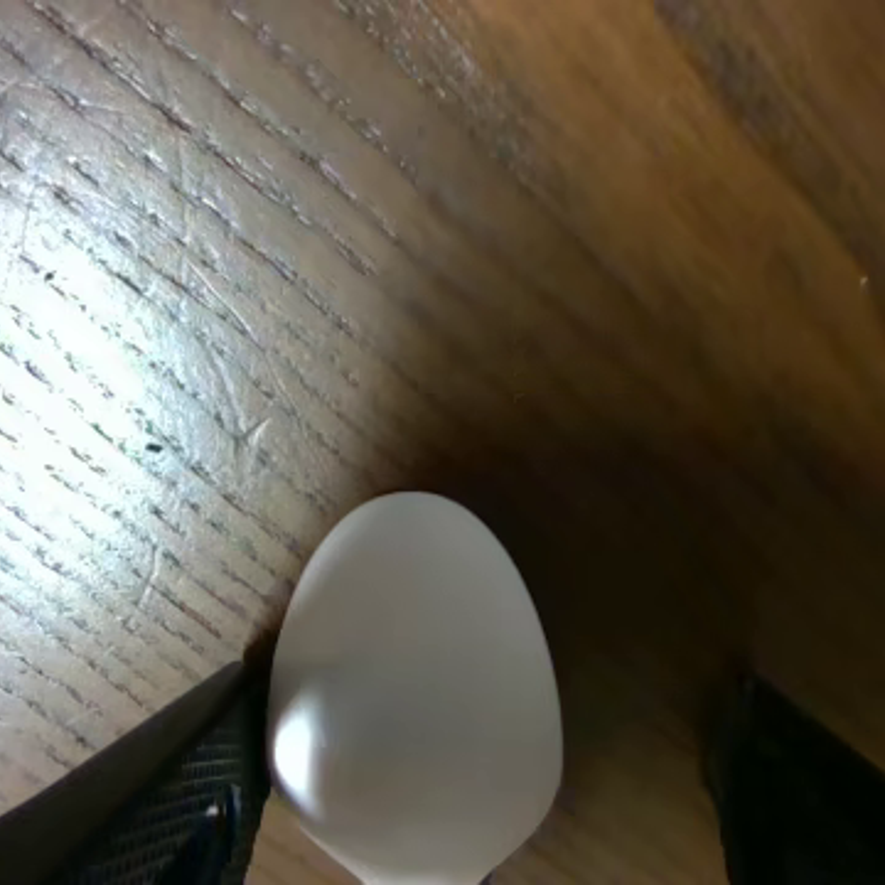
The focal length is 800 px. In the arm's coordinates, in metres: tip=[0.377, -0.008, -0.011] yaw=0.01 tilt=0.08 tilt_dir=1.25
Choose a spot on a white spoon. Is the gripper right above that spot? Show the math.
White spoon: pixel (411, 704)
Going straight down, the gripper lands at: (487, 732)
Offset right in the image ~ -0.008 m
Offset up in the image ~ 0.011 m
Image right, in the arm's axes = (cos(yaw), sin(yaw)) = (cos(0.01), sin(0.01)) = (1.000, 0.010)
Image up, in the arm's axes = (-sin(yaw), cos(yaw)) = (-0.010, 1.000)
Move = offset right * image right + offset up * image up = -0.008 * (1.000, 0.010) + 0.011 * (-0.010, 1.000) = (-0.008, 0.011) m
Target = tip + move = (0.377, -0.008) + (-0.008, 0.011) = (0.369, 0.003) m
Distance to move = sqrt((-0.008)**2 + 0.011**2) = 0.014 m
Lined up (within 0.02 m)? 0.014 < 0.02, so yes
